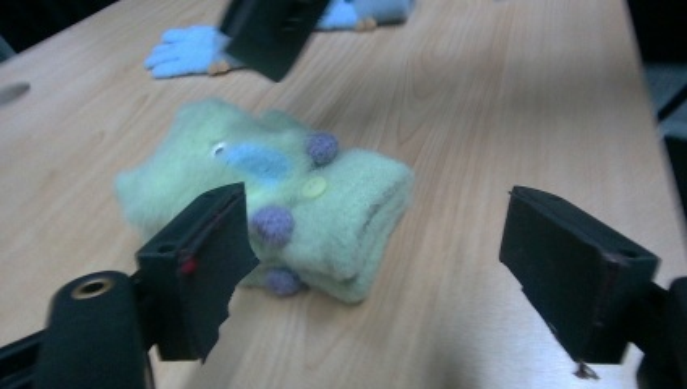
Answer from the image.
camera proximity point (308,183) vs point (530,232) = Point (530,232).
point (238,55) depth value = 4.9 inches.
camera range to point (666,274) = 4.9 inches.
